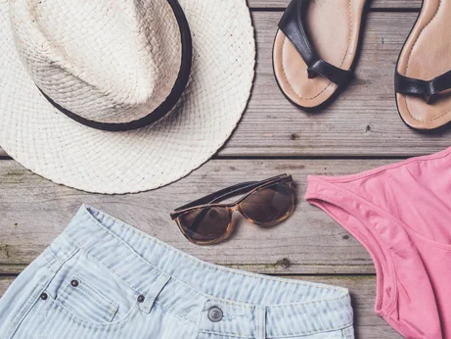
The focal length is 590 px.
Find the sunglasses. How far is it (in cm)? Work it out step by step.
Location: (249, 206)
Opposite edges: (178, 226), (293, 191)
Size in pixels = sqrt((293 - 178)^2 + (226 - 191)^2) = 120 px
Actual size ≈ 14.5 cm
Depth = focal length * actual size / size in pixels = 590 * 14.5 / 120 = 71.3 cm
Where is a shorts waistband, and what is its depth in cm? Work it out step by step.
Location: (204, 282)
Opposite edges: (61, 235), (351, 323)
Size in pixels = sqrt((351 - 61)^2 + (323 - 235)^2) = 303 px
Actual size ≈ 34.8 cm
Depth = focal length * actual size / size in pixels = 590 * 34.8 / 303 = 67.8 cm
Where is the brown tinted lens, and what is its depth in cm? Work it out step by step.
Location: (268, 204)
Opposite edges: (243, 213), (292, 194)
Size in pixels = sqrt((292 - 243)^2 + (213 - 194)^2) = 53 px
Actual size ≈ 6.3 cm
Depth = focal length * actual size / size in pixels = 590 * 6.3 / 53 = 70.1 cm
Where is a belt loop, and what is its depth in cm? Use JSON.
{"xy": [260, 327], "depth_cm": 66.5}
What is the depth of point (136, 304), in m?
0.670
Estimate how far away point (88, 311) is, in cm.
66.3
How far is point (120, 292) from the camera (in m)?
0.671
